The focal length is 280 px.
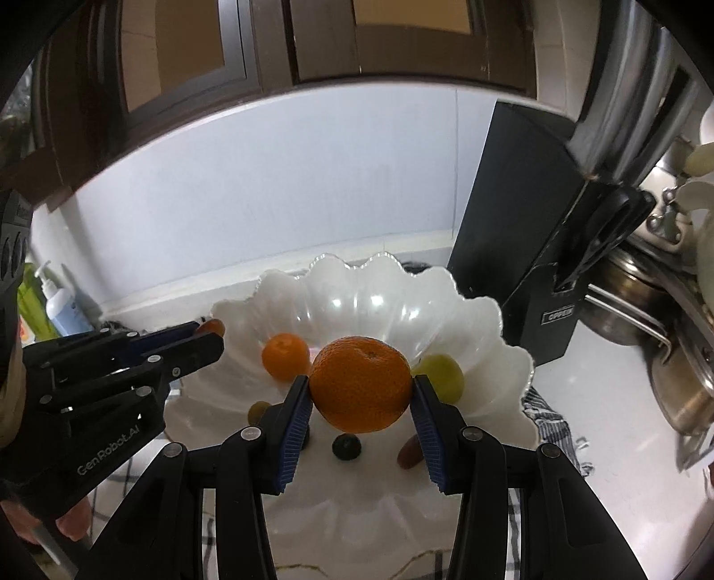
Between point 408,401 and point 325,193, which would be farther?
point 325,193

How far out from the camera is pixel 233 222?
11.33 inches

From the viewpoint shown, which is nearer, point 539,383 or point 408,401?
point 408,401

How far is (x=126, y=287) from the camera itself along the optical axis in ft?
1.00

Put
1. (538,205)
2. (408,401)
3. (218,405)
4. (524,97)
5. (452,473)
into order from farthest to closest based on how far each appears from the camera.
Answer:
(524,97) → (218,405) → (538,205) → (408,401) → (452,473)

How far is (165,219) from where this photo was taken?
0.857ft

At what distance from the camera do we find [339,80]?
0.25 meters

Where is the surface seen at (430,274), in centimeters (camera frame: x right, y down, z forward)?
(6.7, -3.2, 25.9)

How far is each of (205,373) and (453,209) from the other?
0.34 metres

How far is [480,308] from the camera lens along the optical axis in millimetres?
221

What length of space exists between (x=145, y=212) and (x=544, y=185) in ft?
1.31

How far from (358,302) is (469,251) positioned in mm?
127

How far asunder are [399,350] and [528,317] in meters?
0.12

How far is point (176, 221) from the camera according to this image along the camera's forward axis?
10.54 inches

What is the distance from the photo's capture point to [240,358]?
0.800ft

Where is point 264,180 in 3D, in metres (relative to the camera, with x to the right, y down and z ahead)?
(-0.105, -0.138, 0.264)

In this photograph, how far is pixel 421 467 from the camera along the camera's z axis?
6.84 inches

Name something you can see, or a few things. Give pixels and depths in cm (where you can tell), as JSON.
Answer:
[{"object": "white scalloped bowl", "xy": [379, 267], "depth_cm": 27.9}, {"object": "pump bottle", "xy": [63, 303]}, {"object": "loose red grape", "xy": [408, 453], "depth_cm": 17.8}, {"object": "green fruit", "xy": [440, 375], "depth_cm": 19.2}, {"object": "dark berry", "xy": [347, 446], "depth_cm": 18.6}, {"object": "black knife block", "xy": [513, 232], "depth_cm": 18.1}]
